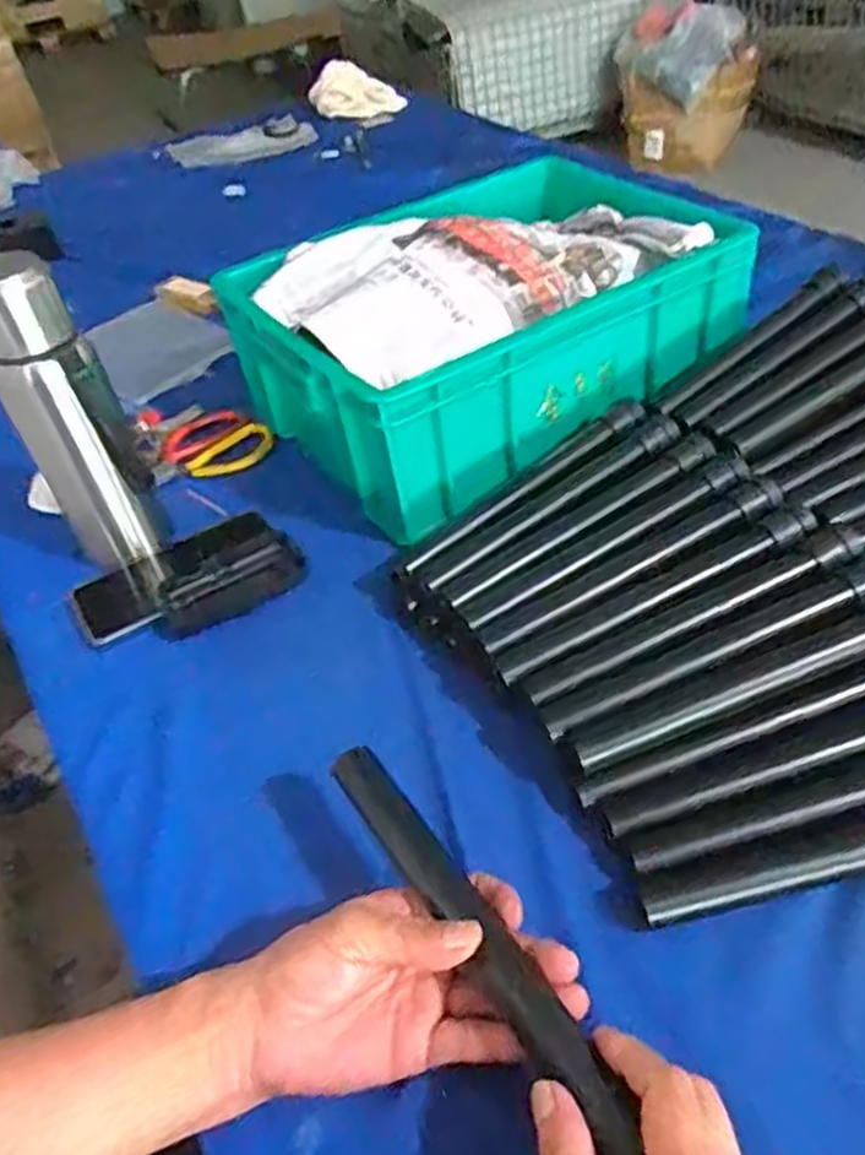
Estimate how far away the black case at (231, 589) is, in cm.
67.6
